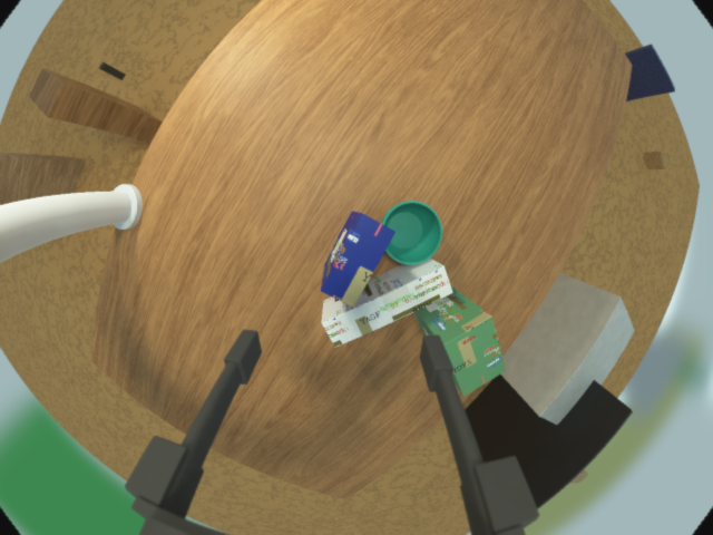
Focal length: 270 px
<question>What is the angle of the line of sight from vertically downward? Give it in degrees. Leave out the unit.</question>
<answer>14</answer>
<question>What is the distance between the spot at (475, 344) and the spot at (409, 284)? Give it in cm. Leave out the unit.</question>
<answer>12.4</answer>
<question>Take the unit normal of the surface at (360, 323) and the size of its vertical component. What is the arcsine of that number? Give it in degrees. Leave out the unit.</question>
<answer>90</answer>
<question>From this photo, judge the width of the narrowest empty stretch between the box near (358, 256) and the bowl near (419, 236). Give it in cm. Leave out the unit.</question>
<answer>0.5</answer>
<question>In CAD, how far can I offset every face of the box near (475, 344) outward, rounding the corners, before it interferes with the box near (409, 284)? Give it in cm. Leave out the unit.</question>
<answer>1.4</answer>
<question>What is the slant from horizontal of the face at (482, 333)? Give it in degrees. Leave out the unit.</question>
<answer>0</answer>
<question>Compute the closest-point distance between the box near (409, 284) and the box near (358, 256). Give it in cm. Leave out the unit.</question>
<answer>2.9</answer>
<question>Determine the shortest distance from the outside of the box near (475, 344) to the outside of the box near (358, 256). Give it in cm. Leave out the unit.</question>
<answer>11.9</answer>
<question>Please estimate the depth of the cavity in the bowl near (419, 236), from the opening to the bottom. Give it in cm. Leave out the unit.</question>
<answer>4.5</answer>
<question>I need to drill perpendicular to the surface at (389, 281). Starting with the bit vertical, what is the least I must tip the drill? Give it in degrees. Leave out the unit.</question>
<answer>90</answer>
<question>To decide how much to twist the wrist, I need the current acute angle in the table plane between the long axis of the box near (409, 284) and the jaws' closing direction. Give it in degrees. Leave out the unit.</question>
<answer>25</answer>
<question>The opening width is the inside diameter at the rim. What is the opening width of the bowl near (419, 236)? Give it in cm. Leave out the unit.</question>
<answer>9.2</answer>
